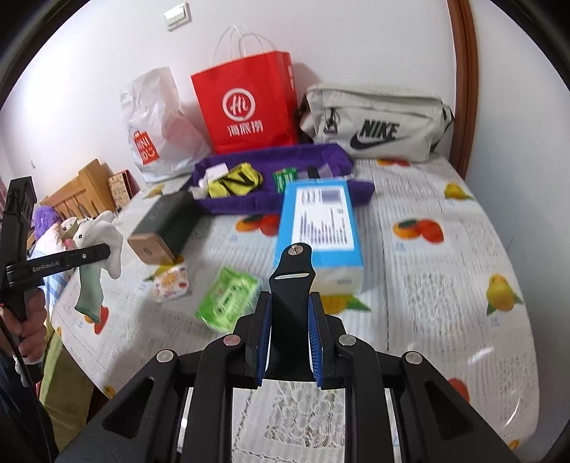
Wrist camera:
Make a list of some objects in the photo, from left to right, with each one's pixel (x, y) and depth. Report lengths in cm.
- dark rectangular case: [161, 236]; 28.5 cm
- white plastic bag: [165, 145]; 46.2 cm
- small snack packet: [172, 283]; 28.4 cm
- small snack packet: [233, 294]; 23.3 cm
- yellow and black packet: [242, 179]; 42.5 cm
- red paper bag: [247, 103]; 43.7 cm
- purple fabric basket: [265, 199]; 34.7 cm
- small snack packet: [282, 177]; 42.5 cm
- blue and white box: [318, 214]; 25.5 cm
- beige Nike bag: [368, 122]; 40.6 cm

